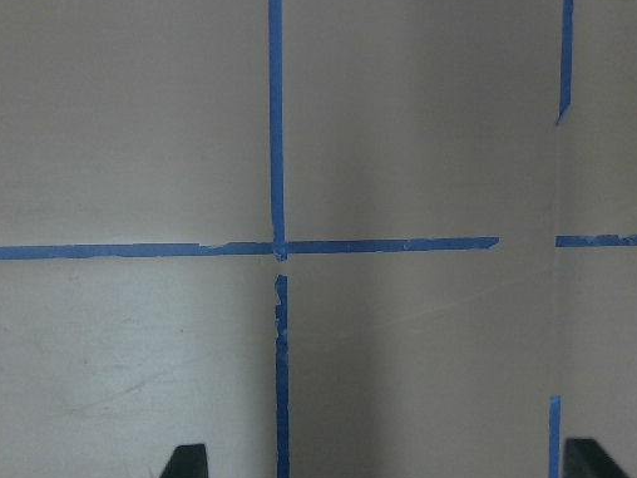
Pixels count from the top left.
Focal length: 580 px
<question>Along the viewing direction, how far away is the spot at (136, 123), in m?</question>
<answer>0.450 m</answer>
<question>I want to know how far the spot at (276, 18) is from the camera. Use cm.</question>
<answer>45.6 cm</answer>
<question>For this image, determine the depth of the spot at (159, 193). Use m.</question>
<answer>0.455 m</answer>
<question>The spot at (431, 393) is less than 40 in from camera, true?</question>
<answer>yes</answer>
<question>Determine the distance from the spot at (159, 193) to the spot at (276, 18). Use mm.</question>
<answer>164 mm</answer>
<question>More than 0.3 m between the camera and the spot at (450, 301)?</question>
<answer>yes</answer>
